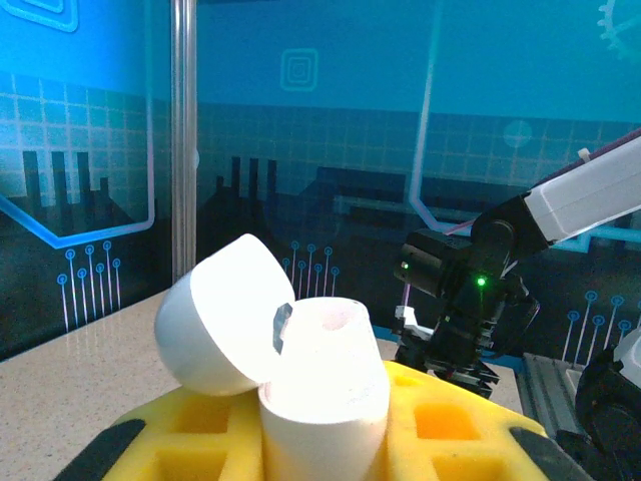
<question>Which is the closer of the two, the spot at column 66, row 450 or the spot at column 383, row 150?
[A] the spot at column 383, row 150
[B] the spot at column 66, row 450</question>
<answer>[B]</answer>
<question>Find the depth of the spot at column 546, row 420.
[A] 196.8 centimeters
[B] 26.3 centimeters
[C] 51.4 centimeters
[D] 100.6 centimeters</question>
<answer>[C]</answer>
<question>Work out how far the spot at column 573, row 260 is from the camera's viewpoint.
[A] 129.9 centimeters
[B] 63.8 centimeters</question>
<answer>[B]</answer>
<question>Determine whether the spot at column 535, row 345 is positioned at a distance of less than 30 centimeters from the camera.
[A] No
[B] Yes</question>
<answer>[A]</answer>
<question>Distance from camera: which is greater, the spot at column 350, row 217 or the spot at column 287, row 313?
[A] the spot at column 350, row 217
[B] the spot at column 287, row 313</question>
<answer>[A]</answer>
